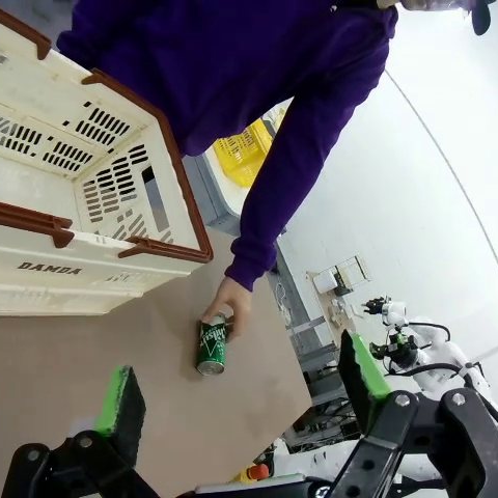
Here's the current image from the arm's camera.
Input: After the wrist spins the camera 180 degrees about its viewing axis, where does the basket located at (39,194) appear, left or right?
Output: Right.
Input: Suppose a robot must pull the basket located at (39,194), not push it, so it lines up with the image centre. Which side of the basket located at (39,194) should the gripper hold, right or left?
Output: Right.
